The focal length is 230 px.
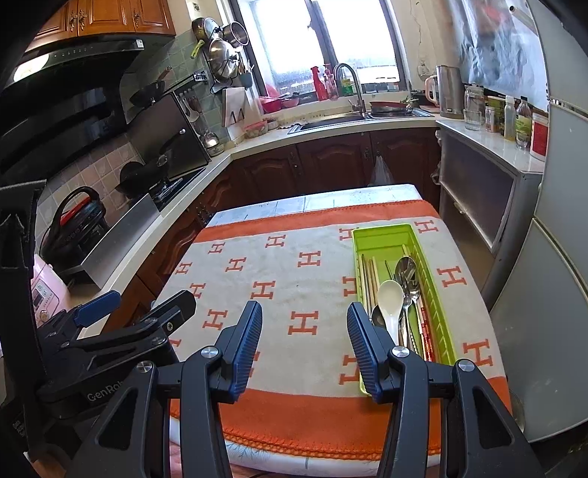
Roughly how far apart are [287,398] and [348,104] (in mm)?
1622

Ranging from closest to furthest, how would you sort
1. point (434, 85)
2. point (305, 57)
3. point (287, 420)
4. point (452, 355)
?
point (452, 355)
point (287, 420)
point (434, 85)
point (305, 57)

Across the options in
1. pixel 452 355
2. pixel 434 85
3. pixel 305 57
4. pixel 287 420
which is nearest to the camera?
pixel 452 355

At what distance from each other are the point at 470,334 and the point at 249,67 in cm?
177.0

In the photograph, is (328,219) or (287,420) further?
(328,219)

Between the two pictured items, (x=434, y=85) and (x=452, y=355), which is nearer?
(x=452, y=355)

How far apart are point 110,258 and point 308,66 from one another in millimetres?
1684

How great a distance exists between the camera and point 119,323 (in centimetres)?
44.5

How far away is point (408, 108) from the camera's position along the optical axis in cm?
104.4

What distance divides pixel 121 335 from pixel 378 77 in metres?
1.839

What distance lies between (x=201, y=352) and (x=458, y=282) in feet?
1.300

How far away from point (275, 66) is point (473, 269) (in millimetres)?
1814

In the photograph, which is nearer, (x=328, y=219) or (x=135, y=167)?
(x=328, y=219)

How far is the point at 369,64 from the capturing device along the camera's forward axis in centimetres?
124.6

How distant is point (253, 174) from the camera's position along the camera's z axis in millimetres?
1206

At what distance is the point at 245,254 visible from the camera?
542 millimetres

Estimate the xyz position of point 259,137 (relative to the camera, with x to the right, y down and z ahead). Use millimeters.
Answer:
(-214, -633, 1320)

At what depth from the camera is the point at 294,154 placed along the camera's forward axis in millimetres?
1113

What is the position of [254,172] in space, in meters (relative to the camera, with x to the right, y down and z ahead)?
(-0.215, -0.360, 1.199)

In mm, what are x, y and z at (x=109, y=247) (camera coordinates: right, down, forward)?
(-517, 14, 490)

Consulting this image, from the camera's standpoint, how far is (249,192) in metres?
1.271

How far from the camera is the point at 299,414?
0.232 m

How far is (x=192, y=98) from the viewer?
3.602ft
